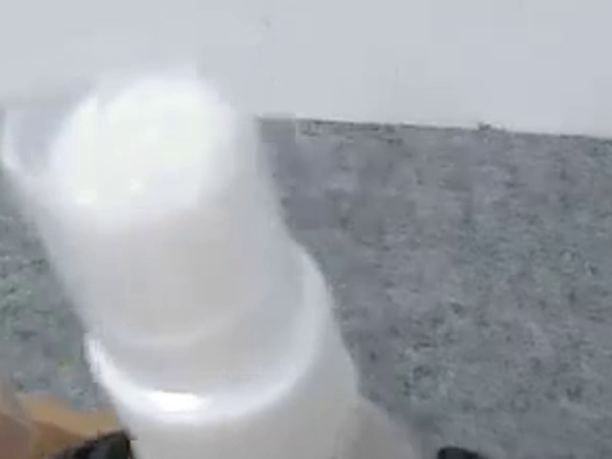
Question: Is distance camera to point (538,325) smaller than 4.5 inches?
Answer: nope

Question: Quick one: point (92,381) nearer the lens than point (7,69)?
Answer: yep

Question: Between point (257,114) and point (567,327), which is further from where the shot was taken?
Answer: point (257,114)

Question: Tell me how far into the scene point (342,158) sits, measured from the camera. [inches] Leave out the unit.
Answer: 12.1

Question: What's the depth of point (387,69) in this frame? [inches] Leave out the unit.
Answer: 12.1

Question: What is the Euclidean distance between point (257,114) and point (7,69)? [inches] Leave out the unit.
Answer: 3.8

